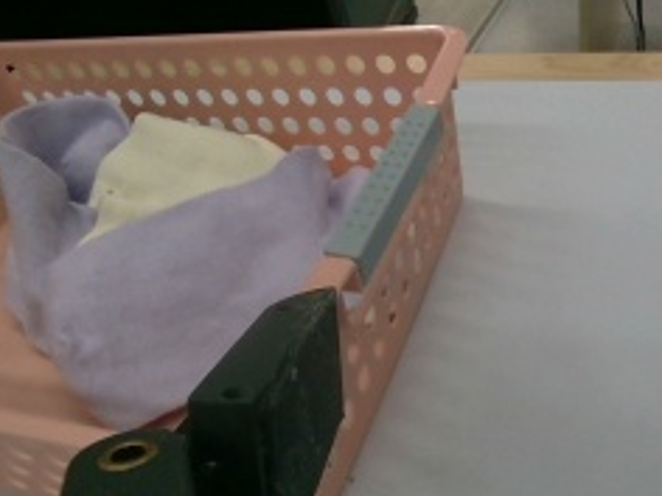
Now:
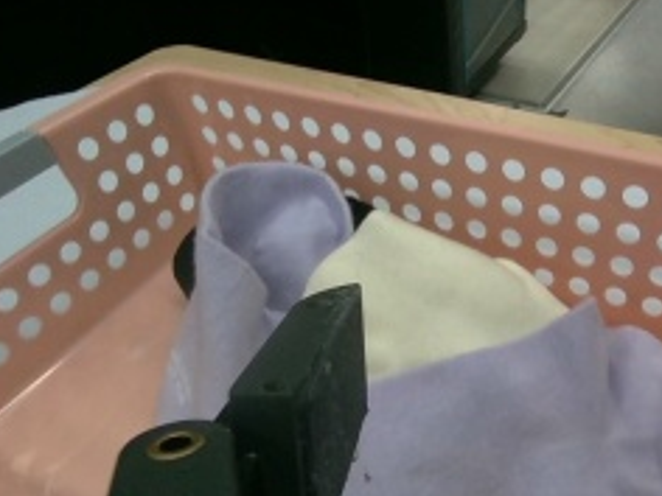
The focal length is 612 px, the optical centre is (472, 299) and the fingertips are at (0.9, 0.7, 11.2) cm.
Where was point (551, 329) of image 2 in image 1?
[276, 169]
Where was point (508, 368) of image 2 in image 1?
[241, 198]
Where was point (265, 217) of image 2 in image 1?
[71, 141]
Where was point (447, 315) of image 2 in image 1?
[198, 174]
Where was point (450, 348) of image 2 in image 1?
[200, 194]
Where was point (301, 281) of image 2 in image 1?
[98, 178]
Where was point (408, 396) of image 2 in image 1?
[163, 227]
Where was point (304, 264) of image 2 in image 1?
[99, 166]
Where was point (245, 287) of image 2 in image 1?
[39, 176]
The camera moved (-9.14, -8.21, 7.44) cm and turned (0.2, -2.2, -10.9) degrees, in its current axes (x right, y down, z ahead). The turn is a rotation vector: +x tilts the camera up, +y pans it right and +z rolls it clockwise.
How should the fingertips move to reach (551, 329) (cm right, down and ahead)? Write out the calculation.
In image 1: (276, 169)
Lens distortion: small
Corrected for the turn = (276, 169) rotated by (-0.2, 2.2, 10.9) degrees = (329, 140)
Shift in x = 329 − 551 = -222 px
Pixels from centre = 329 − 472 = -143 px
Depth = (focal length × move right − pixels from centre × move ahead) ÷ shift = (612 × (-9.14) − (-143) × 7.44) ÷ (-222) = (-5593.68 − (-1063.92)) ÷ (-222) = -4529.76 ÷ (-222) = 20.4 cm
Right of the camera = (x − centre x) × depth ÷ focal length = (551 − 472) × 20.4 ÷ 612 = 2.6 cm
Down from the camera = (y − centre y) × depth ÷ focal length = (329 − 299) × 20.4 ÷ 612 = 1.0 cm
Offset = (right, down, depth) − fingertips = (2.6, 1.0, 20.4) − (0.9, 0.7, 11.2) = (1.7, 0.3, 9.2) cm
Is that point where the fingertips would close? no
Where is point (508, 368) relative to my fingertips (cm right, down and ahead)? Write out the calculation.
In image 1: (241, 198)
Lens distortion: small
Corrected for the turn = (241, 198) rotated by (-0.2, 2.2, 10.9) degrees = (290, 162)
Shift in x = 290 − 508 = -218 px
Pixels from centre = 290 − 472 = -182 px
Depth = (focal length × move right − pixels from centre × move ahead) ÷ shift = (612 × (-9.14) − (-182) × 7.44) ÷ (-218) = (-5593.68 − (-1354.08)) ÷ (-218) = -4239.6 ÷ (-218) = 19.4 cm
Right of the camera = (x − centre x) × depth ÷ focal length = (508 − 472) × 19.4 ÷ 612 = 1.1 cm
Down from the camera = (y − centre y) × depth ÷ focal length = (368 − 299) × 19.4 ÷ 612 = 2.2 cm
Offset = (right, down, depth) − fingertips = (1.1, 2.2, 19.4) − (0.9, 0.7, 11.2) = (0.2, 1.5, 8.2) cm
Is that point where the fingertips would close? no
